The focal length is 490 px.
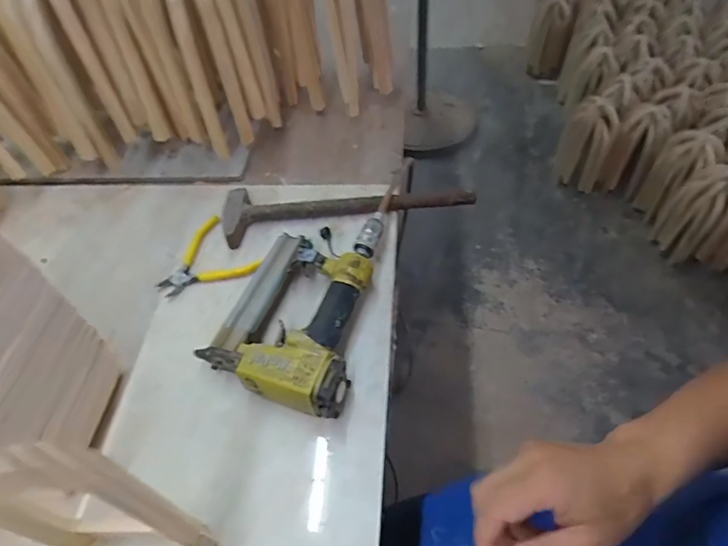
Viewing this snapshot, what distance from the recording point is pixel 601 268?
141.3 centimetres

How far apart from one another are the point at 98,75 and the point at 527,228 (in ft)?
4.22

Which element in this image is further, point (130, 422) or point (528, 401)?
point (528, 401)

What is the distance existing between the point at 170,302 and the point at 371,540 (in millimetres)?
330

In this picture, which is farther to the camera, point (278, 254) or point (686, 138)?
point (686, 138)

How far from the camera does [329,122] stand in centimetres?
77.5

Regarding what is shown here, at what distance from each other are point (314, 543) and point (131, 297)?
336 mm

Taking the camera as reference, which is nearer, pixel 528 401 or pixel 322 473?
pixel 322 473

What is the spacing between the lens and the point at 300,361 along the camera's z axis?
0.44 metres

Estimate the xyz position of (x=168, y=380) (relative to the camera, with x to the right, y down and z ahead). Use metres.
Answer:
(-0.197, 0.108, 0.498)

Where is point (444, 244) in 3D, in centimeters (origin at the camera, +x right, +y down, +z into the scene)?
(23.5, -8.3, 144.4)

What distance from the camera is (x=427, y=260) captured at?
145.8 centimetres

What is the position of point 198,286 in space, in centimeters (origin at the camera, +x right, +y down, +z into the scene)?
(-19.0, 1.5, 56.6)

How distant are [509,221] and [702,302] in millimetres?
561

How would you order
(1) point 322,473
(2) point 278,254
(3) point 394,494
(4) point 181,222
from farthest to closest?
1. (3) point 394,494
2. (4) point 181,222
3. (2) point 278,254
4. (1) point 322,473

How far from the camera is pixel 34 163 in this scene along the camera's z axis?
26.65 inches

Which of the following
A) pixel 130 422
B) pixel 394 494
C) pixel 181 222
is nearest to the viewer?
pixel 130 422

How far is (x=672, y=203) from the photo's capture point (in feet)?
4.37

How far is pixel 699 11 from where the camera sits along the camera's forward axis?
69.78 inches

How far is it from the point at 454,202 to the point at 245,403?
33.9 cm

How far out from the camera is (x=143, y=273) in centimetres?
58.1

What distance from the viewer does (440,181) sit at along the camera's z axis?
171.7 centimetres

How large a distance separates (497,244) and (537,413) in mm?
509
